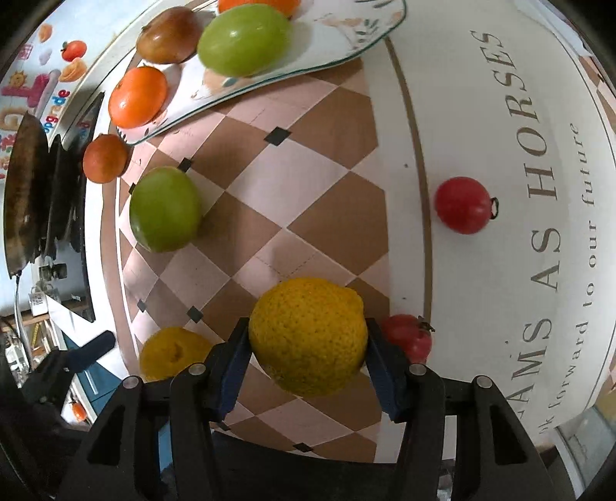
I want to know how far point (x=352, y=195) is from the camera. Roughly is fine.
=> 5 in
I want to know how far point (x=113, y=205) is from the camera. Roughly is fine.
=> 8 in
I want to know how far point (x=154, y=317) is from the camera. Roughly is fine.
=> 8 in
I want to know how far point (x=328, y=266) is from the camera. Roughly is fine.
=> 5 in
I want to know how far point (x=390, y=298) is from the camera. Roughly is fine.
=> 5 in
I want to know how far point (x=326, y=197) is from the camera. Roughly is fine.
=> 5 in
